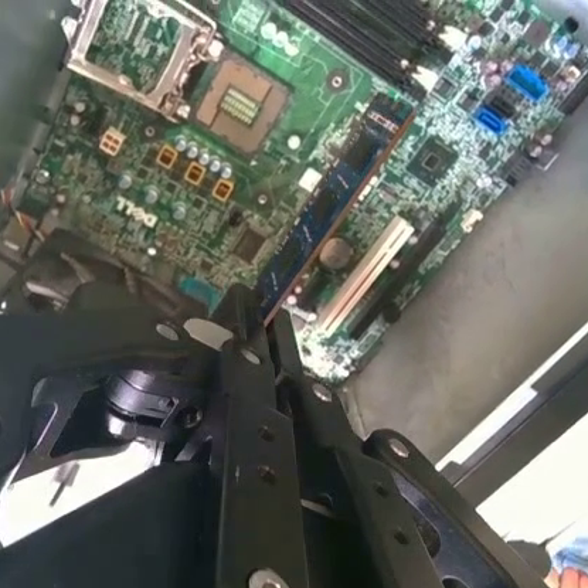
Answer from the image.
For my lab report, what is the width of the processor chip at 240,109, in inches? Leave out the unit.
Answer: 1.6
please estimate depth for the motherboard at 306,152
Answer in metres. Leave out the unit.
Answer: 0.319
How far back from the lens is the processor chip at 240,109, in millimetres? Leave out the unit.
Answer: 307
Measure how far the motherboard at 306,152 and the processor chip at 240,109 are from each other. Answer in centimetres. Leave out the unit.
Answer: 4.4
